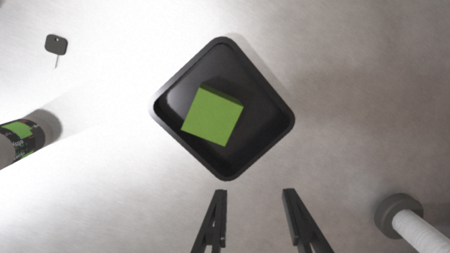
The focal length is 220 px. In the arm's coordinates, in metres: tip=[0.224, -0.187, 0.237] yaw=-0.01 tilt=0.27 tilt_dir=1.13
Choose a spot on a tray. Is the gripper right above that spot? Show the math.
Tray: pixel (233, 82)
Going straight down, the gripper lands at: (229, 120)
Gap right in the picture ~ 0.012 m
Gap up in the picture ~ 0.041 m
Picture right, in the arm's axes = (cos(yaw), sin(yaw)) = (cos(-0.01), sin(-0.01)) = (1.000, -0.010)
Picture up, in the arm's axes = (-sin(yaw), cos(yaw)) = (0.010, 1.000)
Move = gap right * picture right + gap up * picture up = 0.012 * (1.000, -0.010) + 0.041 * (0.010, 1.000) = (0.012, 0.041) m
New position = tip + move = (0.224, -0.187) + (0.012, 0.041) = (0.236, -0.146) m
Distance to move = sqrt(0.012**2 + 0.041**2) = 0.043 m
Lined up (within 0.02 m)? 0.043 >= 0.02, so no
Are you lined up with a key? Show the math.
Key: pixel (55, 49)
Going straight down, the gripper lands at: (229, 120)
Gap right in the picture ~ -0.215 m
Gap up in the picture ~ 0.087 m
Picture right, in the arm's axes = (cos(yaw), sin(yaw)) = (cos(-0.01), sin(-0.01)) = (1.000, -0.010)
Picture up, in the arm's axes = (-sin(yaw), cos(yaw)) = (0.010, 1.000)
Move = gap right * picture right + gap up * picture up = -0.215 * (1.000, -0.010) + 0.087 * (0.010, 1.000) = (-0.214, 0.089) m
New position = tip + move = (0.224, -0.187) + (-0.214, 0.089) = (0.010, -0.098) m
Distance to move = sqrt((-0.214)**2 + 0.089**2) = 0.232 m
Lined up (within 0.02 m)? 0.232 >= 0.02, so no
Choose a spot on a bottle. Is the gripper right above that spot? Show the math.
Bottle: pixel (14, 142)
Going straight down, the gripper lands at: (229, 120)
Gap right in the picture ~ -0.242 m
Gap up in the picture ~ -0.015 m
Picture right, in the arm's axes = (cos(yaw), sin(yaw)) = (cos(-0.01), sin(-0.01)) = (1.000, -0.010)
Picture up, in the arm's axes = (-sin(yaw), cos(yaw)) = (0.010, 1.000)
Move = gap right * picture right + gap up * picture up = -0.242 * (1.000, -0.010) + (-0.015) * (0.010, 1.000) = (-0.242, -0.013) m
New position = tip + move = (0.224, -0.187) + (-0.242, -0.013) = (-0.018, -0.200) m
Distance to move = sqrt((-0.242)**2 + (-0.013)**2) = 0.242 m
Lined up (within 0.02 m)? 0.242 >= 0.02, so no
